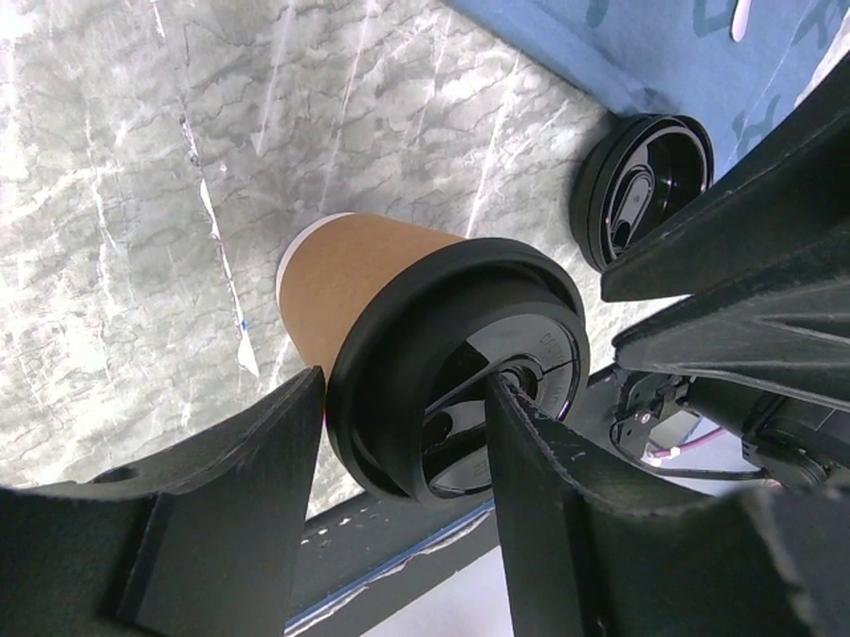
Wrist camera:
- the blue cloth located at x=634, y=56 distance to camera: 26 centimeters.
